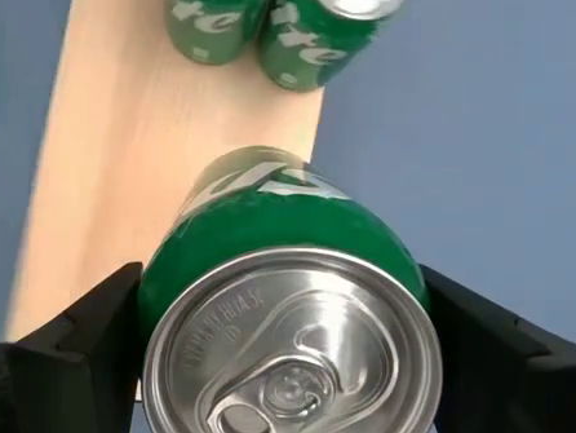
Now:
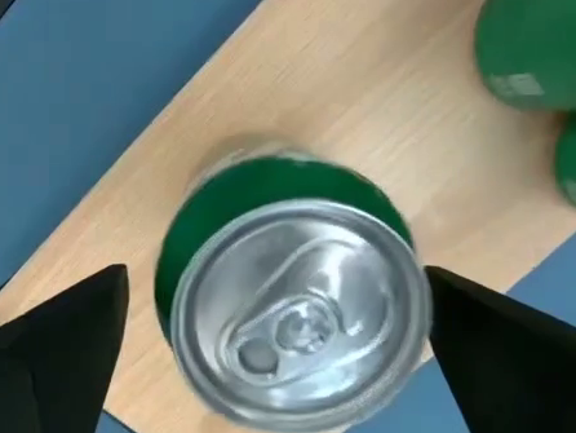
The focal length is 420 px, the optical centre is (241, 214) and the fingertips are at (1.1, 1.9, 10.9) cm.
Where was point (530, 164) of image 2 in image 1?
[262, 84]
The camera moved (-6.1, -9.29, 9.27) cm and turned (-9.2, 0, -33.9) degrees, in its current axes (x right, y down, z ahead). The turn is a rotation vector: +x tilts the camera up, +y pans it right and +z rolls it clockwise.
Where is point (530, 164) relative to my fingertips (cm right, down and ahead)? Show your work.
Same point in image 1: (262, 84)
Lens distortion: small
With the camera's turn undone = (262, 84) rotated by (9.2, 0, 33.9) degrees = (357, 47)
Parallax in x = 357 - 530 = -173 px
Pixels from centre = 357 - 241 = 116 px
Depth = (focal length × move right - pixels from centre × move ahead) / parallax = (420 × (-6.1) - 116 × 9.27) / (-173) = (-2562 - 1075.32) / (-173) = -3637.32 / (-173) = 21.0 cm
Right of the camera = (x - centre x) × depth / focal length = (530 - 241) × 21.0 / 420 = 14.4 cm
Down from the camera = (y - centre y) × depth / focal length = (164 - 214) × 21.0 / 420 = -2.5 cm
Offset = (right, down, depth) - fingertips = (14.4, -2.5, 21.0) - (1.1, 1.9, 10.9) = (13.3, -4.4, 10.1) cm
Would the fingertips close on that exact spot? no
